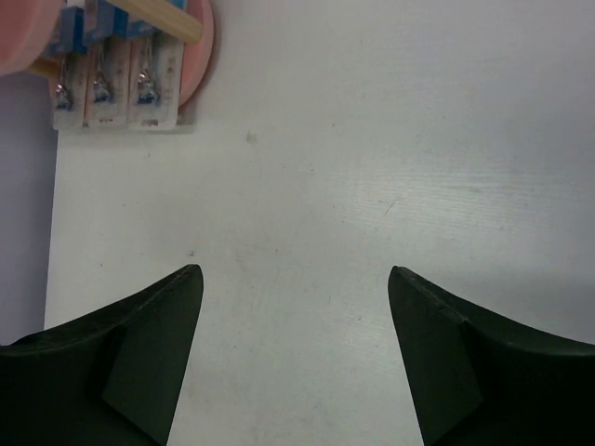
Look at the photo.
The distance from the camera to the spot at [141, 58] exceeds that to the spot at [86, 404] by 16.3 inches.
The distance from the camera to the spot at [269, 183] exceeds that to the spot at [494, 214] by 4.8 inches.
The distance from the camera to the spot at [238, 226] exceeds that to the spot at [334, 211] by 2.7 inches.
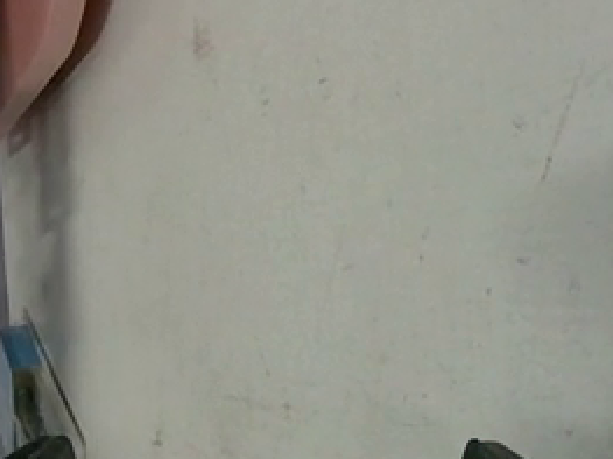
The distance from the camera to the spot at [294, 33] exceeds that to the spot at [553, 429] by 3.7 inches.
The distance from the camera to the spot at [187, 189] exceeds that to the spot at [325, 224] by 3.9 inches.
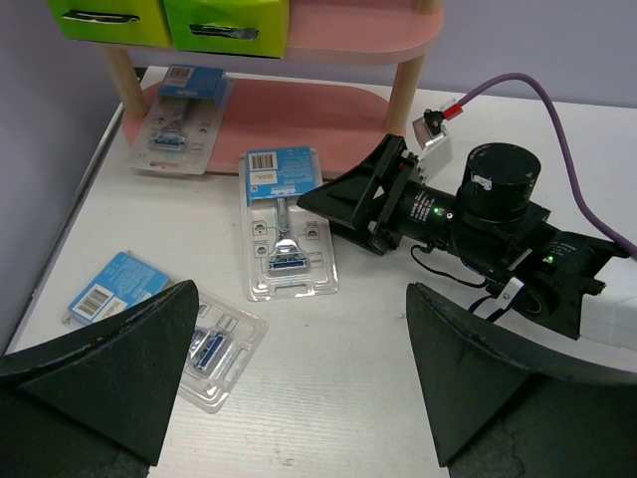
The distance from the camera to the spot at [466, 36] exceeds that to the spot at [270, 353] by 7.1 inches.
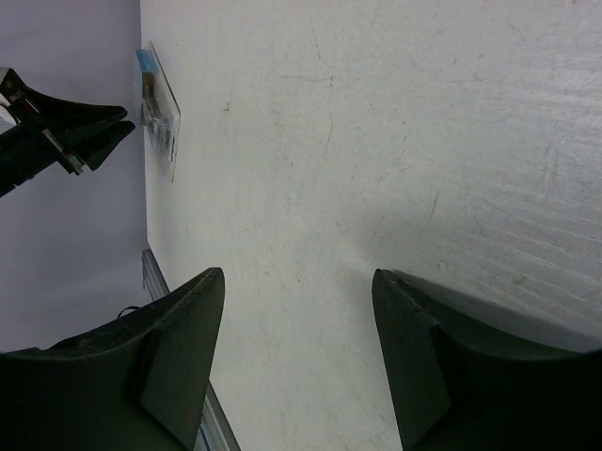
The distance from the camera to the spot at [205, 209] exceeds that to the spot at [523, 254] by 10.1 inches.
